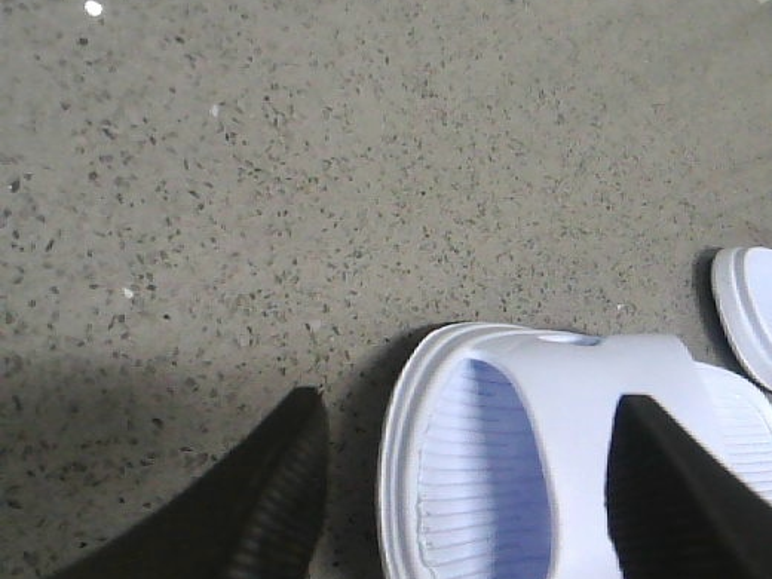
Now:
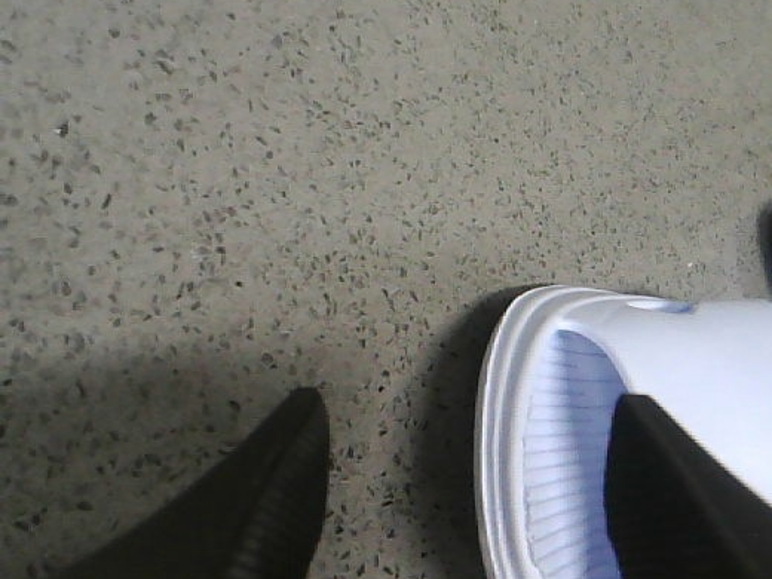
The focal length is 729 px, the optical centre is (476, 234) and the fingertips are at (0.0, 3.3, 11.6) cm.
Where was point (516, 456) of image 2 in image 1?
[411, 469]
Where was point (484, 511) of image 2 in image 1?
[381, 518]
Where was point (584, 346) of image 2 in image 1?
[495, 376]
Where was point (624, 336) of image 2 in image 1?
[529, 365]
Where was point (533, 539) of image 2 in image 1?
[430, 544]
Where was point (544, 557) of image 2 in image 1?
[445, 563]
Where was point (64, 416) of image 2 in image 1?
[1, 425]
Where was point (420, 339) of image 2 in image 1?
[341, 368]
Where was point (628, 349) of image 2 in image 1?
[532, 377]
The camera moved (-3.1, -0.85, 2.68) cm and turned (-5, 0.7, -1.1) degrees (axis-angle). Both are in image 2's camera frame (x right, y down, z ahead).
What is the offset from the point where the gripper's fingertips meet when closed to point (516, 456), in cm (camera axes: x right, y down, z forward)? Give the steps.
In image 1: (411, 469)
Lens distortion: small
Without the rotation = (411, 469) rotated by (5, -0.7, 1.1) degrees = (400, 399)
Shift in x = 400 - 516 = -116 px
Pixels from centre = 400 - 476 = -76 px
Depth = (focal length * move right - pixels from centre * move ahead) / shift = (729 * (-3.1) - (-76) * 2.68) / (-116) = (-2259.9 - (-203.68)) / (-116) = -2056.22 / (-116) = 17.7 cm
Right of the camera = (x - centre x) * depth / focal length = (516 - 476) * 17.7 / 729 = 1.0 cm
Down from the camera = (y - centre y) * depth / focal length = (456 - 234) * 17.7 / 729 = 5.4 cm
Offset = (right, down, depth) - fingertips = (1.0, 5.4, 17.7) - (0.0, 3.3, 11.6) = (1.0, 2.1, 6.1) cm
If I closed now, would that point be between the fingertips? no
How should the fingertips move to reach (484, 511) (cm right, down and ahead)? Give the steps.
In image 1: (381, 518)
Lens distortion: small
Without the rotation = (381, 518) rotated by (5, -0.7, 1.1) degrees = (370, 445)
Shift in x = 370 - 484 = -114 px
Pixels from centre = 370 - 476 = -106 px
Depth = (focal length * move right - pixels from centre * move ahead) / shift = (729 * (-3.1) - (-106) * 2.68) / (-114) = (-2259.9 - (-284.08)) / (-114) = -1975.82 / (-114) = 17.3 cm
Right of the camera = (x - centre x) * depth / focal length = (484 - 476) * 17.3 / 729 = 0.2 cm
Down from the camera = (y - centre y) * depth / focal length = (511 - 234) * 17.3 / 729 = 6.6 cm
Offset = (right, down, depth) - fingertips = (0.2, 6.6, 17.3) - (0.0, 3.3, 11.6) = (0.2, 3.3, 5.7) cm
If I closed now, would that point be between the fingertips? no
